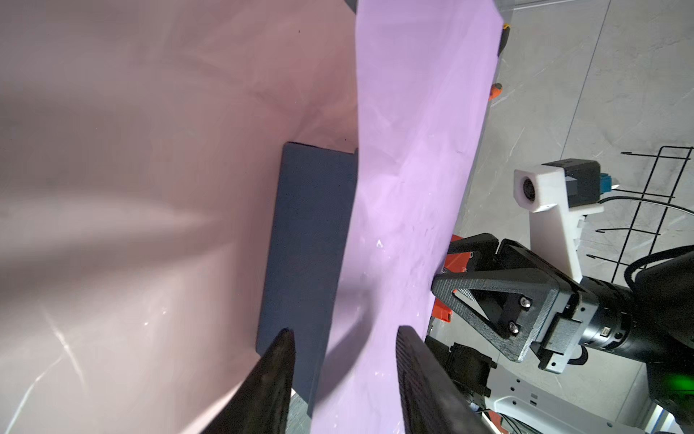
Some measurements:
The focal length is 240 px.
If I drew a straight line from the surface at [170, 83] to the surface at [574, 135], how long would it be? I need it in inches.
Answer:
32.2
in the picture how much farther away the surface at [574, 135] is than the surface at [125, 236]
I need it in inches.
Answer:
20.0
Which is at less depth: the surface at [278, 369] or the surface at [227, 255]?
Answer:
surface at [278, 369]
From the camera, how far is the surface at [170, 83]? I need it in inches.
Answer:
3.5
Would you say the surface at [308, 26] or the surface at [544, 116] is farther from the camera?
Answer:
surface at [544, 116]
